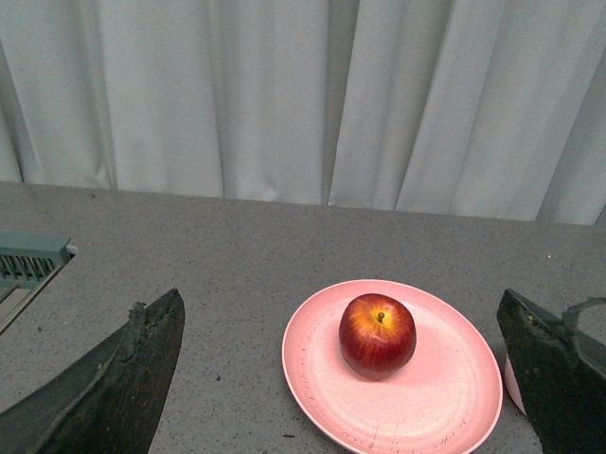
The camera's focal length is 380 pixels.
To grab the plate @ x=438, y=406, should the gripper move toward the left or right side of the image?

Right

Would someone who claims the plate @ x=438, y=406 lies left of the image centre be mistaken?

Yes

